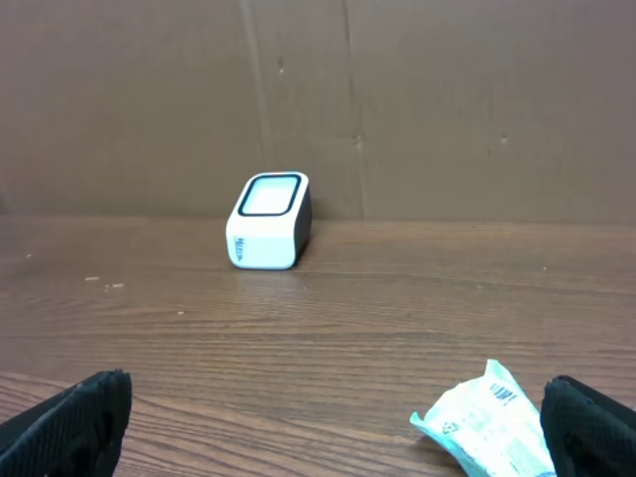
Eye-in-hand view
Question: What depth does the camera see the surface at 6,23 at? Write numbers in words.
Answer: Seven hundred forty-nine millimetres

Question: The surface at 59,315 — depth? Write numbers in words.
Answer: Five hundred ten millimetres

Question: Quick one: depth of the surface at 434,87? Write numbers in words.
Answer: Five hundred sixty-three millimetres

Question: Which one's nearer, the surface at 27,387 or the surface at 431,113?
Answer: The surface at 27,387

